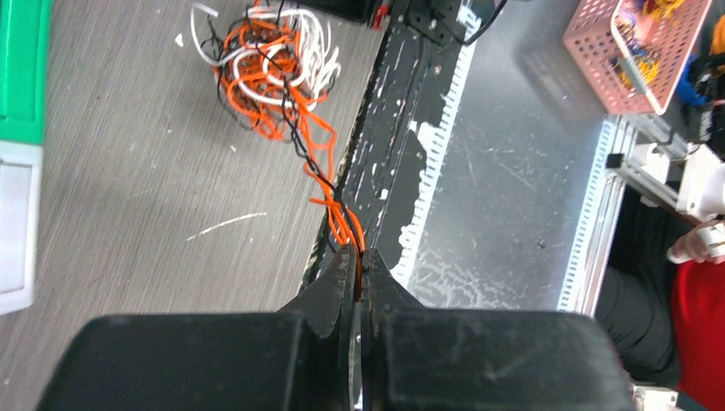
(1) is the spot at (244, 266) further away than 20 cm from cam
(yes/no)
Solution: Yes.
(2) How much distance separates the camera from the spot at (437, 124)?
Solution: Approx. 48.4 cm.
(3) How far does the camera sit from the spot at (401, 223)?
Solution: Approx. 46.7 cm.
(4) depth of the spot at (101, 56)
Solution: Approx. 30.7 cm.
